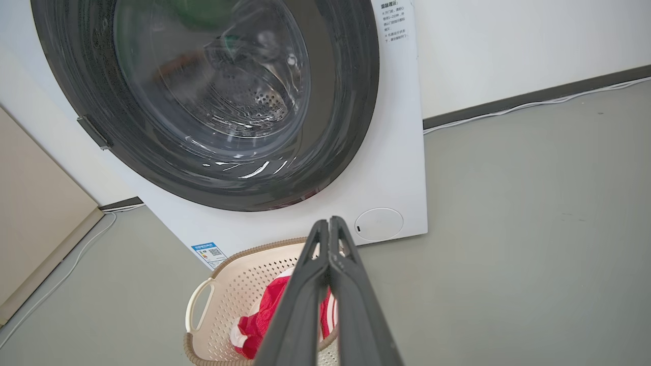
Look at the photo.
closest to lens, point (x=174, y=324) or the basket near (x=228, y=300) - The basket near (x=228, y=300).
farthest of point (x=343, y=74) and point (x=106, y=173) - Point (x=106, y=173).
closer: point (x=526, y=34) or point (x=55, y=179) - Point (x=526, y=34).
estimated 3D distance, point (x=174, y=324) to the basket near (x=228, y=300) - 0.258 m.
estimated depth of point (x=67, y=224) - 1.105 m.
